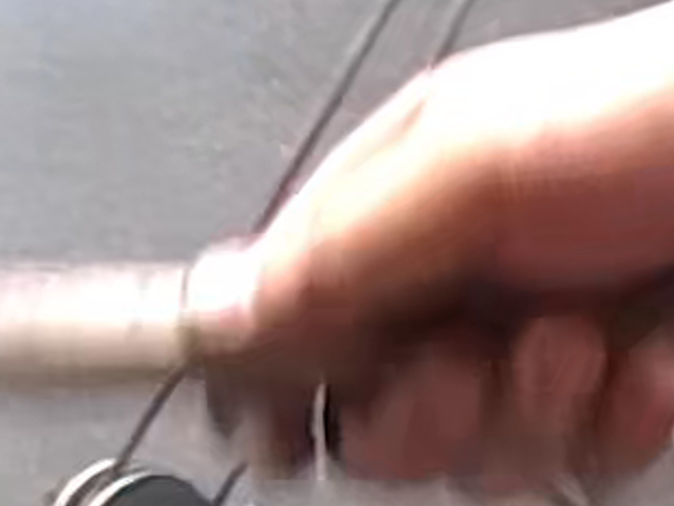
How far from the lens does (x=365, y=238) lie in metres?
0.28

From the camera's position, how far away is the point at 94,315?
0.32 m

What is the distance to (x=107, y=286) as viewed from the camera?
32.0 cm

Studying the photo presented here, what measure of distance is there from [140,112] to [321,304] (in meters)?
1.17

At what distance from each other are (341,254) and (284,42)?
3.877 ft

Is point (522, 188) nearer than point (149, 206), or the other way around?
point (522, 188)

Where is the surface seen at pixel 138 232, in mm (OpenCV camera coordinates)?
(-189, -20, 1408)

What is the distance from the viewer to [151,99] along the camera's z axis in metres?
1.44

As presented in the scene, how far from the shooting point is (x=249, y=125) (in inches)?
55.59

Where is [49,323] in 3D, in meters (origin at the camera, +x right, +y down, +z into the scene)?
(-0.063, 0.015, 0.321)

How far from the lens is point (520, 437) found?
11.33 inches

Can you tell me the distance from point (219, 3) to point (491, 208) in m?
1.22

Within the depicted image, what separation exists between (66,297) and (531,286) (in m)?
0.10

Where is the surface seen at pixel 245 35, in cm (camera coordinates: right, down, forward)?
(-8.9, -21.1, 145.0)

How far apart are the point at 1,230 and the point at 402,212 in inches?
46.60

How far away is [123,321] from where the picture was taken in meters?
0.32

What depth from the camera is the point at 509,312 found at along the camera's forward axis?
284 millimetres

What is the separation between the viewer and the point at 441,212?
0.28 metres
